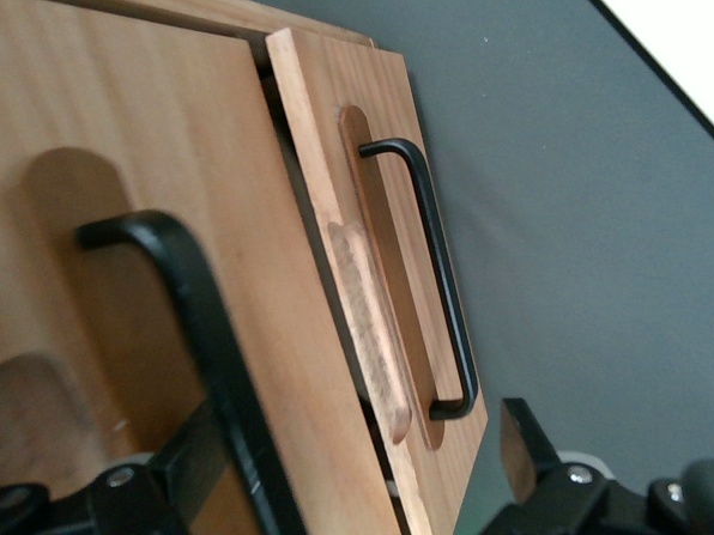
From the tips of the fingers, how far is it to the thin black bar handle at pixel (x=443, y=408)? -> Roughly 13.6cm.
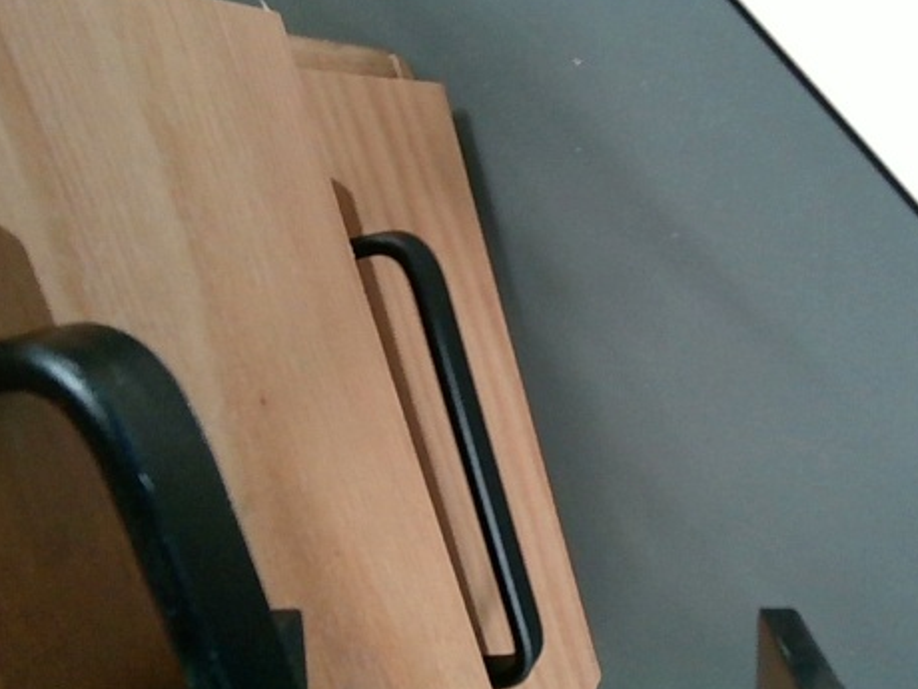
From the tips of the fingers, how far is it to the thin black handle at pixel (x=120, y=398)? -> Roughly 9.0cm.
